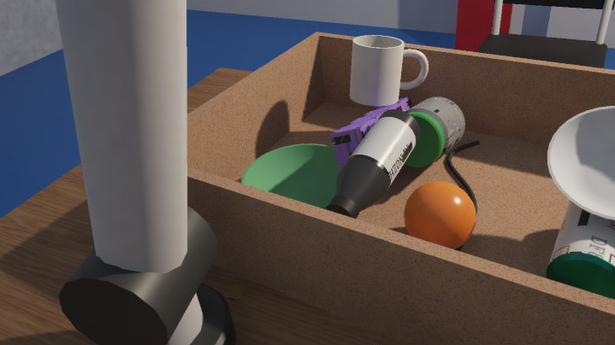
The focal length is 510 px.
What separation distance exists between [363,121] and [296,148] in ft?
0.403

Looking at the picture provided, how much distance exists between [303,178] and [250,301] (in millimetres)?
206

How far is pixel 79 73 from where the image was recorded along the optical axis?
0.286 meters

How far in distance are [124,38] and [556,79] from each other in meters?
0.563

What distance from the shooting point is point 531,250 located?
21.35 inches

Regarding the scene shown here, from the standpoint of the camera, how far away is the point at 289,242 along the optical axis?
48.0cm

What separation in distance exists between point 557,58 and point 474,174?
1.389 metres

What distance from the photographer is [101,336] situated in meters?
0.411

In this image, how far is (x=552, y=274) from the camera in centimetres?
46.9

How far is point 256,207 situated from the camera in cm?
47.9

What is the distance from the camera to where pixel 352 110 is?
2.761 feet

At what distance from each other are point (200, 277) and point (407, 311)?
179mm

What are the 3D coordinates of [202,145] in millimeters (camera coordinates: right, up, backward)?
(-130, 33, -642)

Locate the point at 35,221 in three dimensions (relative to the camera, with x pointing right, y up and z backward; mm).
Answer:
(-353, -64, -679)

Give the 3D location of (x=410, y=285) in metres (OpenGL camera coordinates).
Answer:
(0.085, -0.093, -0.420)

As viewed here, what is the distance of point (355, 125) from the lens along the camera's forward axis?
22.98 inches

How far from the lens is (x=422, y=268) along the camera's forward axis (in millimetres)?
403

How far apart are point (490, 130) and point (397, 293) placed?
15.39 inches
